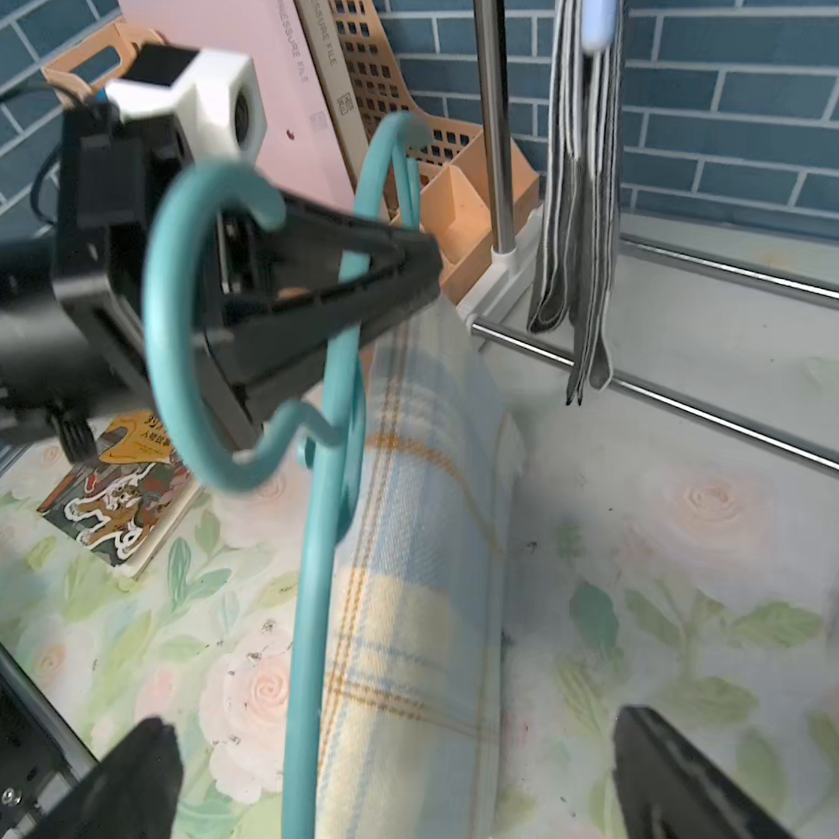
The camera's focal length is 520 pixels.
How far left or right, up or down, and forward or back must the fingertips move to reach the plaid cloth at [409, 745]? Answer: right by 0.4 inches, down by 4.3 inches, forward by 2.9 inches
